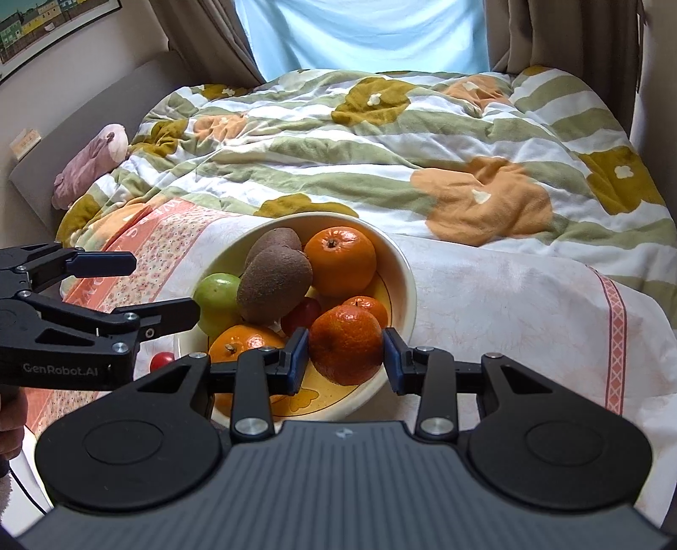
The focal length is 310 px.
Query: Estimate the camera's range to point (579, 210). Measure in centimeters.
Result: 46.6 cm
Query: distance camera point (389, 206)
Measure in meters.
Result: 0.590 m
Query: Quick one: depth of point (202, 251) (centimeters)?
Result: 35.8 cm
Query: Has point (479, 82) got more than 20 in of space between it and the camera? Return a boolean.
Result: true
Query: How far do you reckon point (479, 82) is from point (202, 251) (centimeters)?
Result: 98.2 cm
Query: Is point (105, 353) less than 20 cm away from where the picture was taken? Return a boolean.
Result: true
